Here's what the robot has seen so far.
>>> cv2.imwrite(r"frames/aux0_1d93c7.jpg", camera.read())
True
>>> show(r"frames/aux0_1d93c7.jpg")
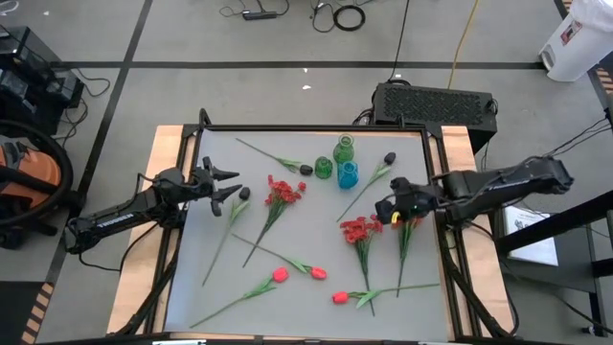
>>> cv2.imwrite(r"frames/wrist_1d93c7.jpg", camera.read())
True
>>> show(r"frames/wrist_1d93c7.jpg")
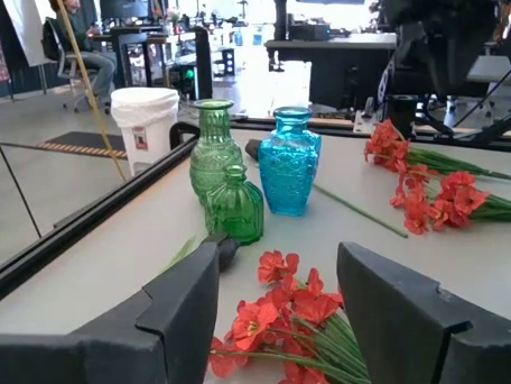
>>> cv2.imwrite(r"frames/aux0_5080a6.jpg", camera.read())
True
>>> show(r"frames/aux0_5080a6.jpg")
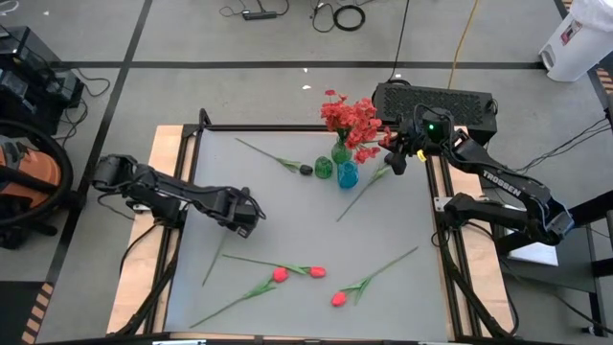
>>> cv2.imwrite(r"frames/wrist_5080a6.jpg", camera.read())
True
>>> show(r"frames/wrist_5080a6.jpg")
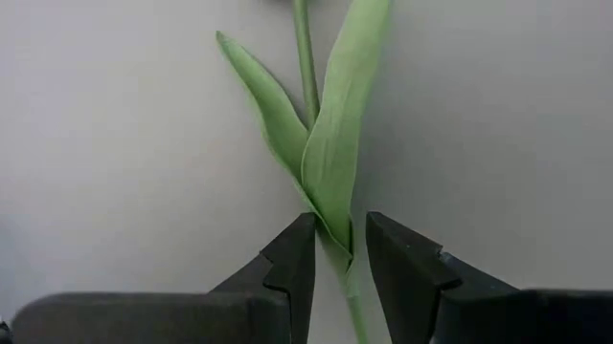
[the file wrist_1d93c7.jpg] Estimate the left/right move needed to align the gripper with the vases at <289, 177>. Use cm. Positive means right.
4.2
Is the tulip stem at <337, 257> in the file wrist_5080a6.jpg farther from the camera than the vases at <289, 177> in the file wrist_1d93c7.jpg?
no
